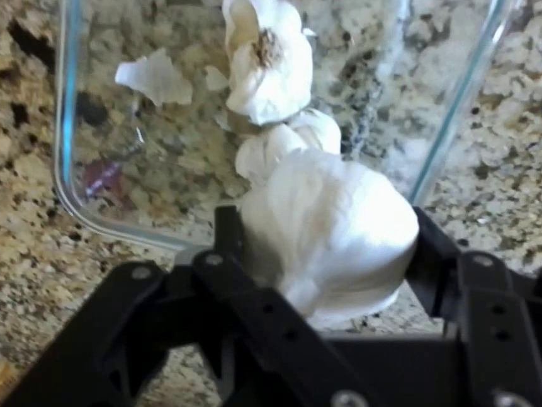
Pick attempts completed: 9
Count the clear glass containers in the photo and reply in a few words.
One glass container
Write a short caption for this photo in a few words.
Gripper holding garlic over a glass dish
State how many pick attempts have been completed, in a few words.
9 attempts
The spot at pixel (160, 19) — depth? In cm, please. Roughly is fine.
23 centimeters
Is the spot at pixel (492, 168) at a shallower depth than the white garlic bulb seen at (334, 256)?
no
What's the camera depth reading for the spot at pixel (180, 186)? In cm, please. Roughly is fine.
27 centimeters
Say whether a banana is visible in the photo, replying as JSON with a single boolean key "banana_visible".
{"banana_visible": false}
How far is the spot at pixel (213, 253) from me, looking through this camera? In cm, please. Roughly is fine.
13 centimeters
